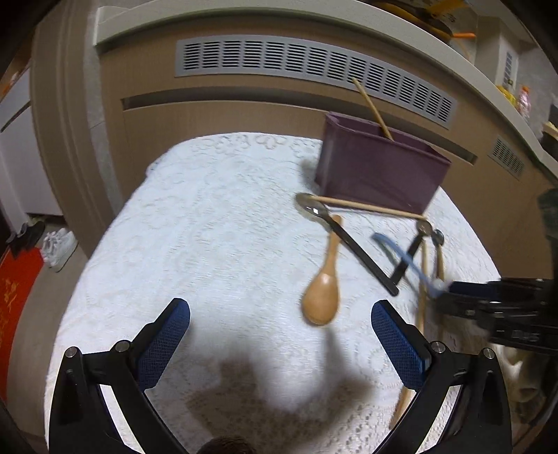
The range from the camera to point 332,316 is 0.16 metres.
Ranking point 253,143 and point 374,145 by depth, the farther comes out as point 253,143.
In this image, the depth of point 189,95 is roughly 0.33 metres.
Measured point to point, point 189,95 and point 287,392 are 0.47 metres apart.
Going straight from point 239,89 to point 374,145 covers 0.27 metres.
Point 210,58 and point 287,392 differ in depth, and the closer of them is point 287,392.
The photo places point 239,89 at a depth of 0.33 metres.
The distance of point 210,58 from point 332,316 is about 0.43 metres.
